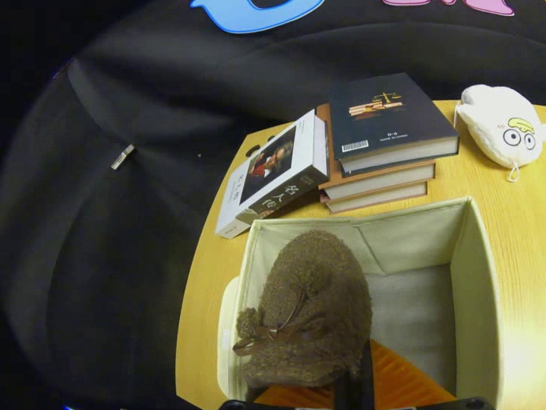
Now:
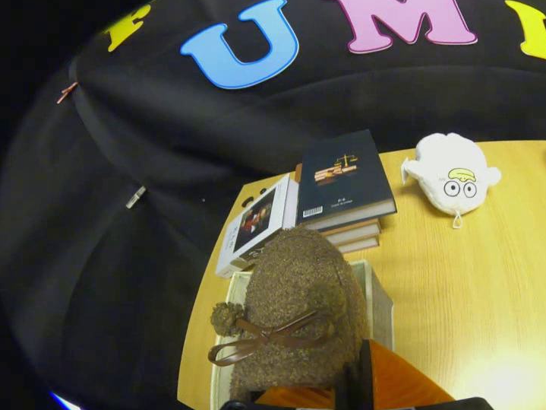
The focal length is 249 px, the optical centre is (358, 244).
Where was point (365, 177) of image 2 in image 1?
[416, 113]
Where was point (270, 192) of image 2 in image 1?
[289, 130]
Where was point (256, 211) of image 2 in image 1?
[270, 153]
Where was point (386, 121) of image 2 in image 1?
[419, 73]
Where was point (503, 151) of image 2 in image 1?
[545, 114]
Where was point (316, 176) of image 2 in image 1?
[351, 111]
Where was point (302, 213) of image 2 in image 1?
[340, 148]
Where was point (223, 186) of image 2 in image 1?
[223, 138]
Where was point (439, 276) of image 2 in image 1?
[500, 234]
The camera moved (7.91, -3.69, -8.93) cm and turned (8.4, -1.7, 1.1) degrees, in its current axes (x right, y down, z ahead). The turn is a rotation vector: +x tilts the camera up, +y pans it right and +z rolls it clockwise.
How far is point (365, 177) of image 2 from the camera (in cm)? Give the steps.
Match in image 1: (416, 113)
Lens distortion: too large to triangulate
Estimated depth ≈ 42.5 cm
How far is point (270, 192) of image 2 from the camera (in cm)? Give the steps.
Match in image 1: (289, 130)
Lens distortion: too large to triangulate
Estimated depth ≈ 53.8 cm
